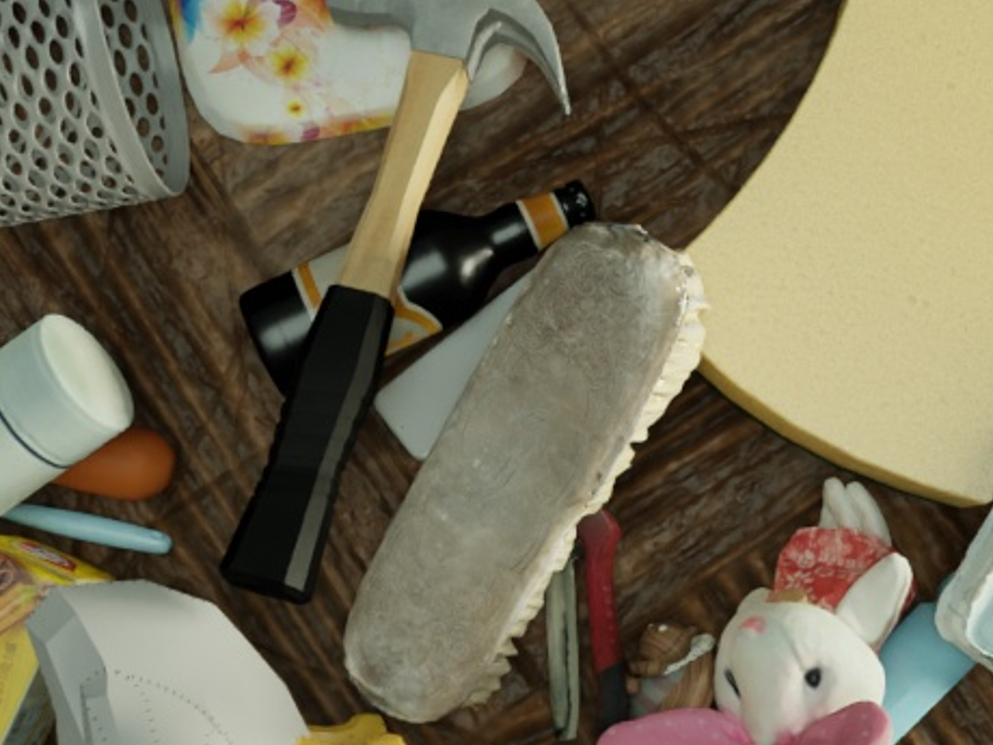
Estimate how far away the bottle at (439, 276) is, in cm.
99.6
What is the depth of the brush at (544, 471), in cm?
95.1
